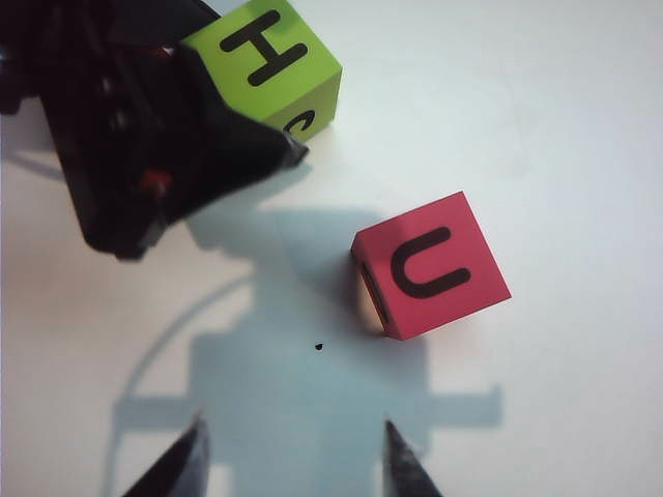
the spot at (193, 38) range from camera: 20.7cm
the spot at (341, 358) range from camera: 23.9cm
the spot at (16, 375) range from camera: 23.3cm
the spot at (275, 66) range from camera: 20.6cm
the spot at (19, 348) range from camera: 23.5cm
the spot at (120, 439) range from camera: 23.0cm
